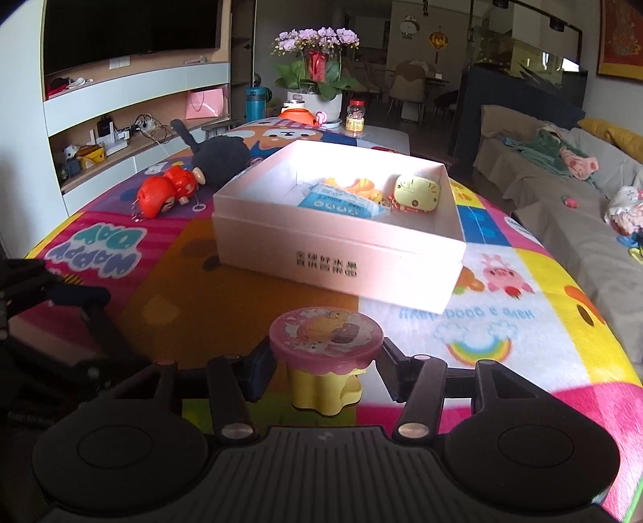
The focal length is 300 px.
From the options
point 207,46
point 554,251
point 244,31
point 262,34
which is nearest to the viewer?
point 554,251

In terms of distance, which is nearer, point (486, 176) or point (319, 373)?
point (319, 373)

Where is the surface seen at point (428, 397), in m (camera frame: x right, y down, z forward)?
(0.027, 0.032, 0.070)

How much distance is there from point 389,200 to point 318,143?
0.380 ft

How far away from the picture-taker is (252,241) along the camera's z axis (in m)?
0.233

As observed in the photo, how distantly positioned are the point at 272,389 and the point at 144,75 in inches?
83.12

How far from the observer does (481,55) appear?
164.9cm

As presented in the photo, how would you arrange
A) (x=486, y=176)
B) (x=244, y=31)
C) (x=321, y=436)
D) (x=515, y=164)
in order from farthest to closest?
(x=244, y=31)
(x=486, y=176)
(x=515, y=164)
(x=321, y=436)

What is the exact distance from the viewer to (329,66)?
109.4 centimetres

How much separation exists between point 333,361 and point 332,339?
0.014 metres

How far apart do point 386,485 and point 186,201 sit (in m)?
0.382

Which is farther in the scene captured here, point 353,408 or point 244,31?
point 244,31

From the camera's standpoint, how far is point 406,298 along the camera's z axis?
0.223 metres

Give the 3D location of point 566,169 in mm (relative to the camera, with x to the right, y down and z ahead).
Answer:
(1128, -481, 1001)

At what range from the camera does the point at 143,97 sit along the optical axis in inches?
56.48

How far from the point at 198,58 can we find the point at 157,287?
248.2 centimetres

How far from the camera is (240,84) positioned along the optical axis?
235.1cm

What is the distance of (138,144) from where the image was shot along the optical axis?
1.583 m

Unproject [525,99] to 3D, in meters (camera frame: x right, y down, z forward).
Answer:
(1.382, -1.191, 1.468)

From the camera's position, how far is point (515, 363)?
0.598 feet

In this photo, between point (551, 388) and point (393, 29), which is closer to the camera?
point (551, 388)

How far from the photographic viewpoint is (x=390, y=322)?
222 millimetres

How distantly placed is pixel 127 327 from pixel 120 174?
1780 millimetres
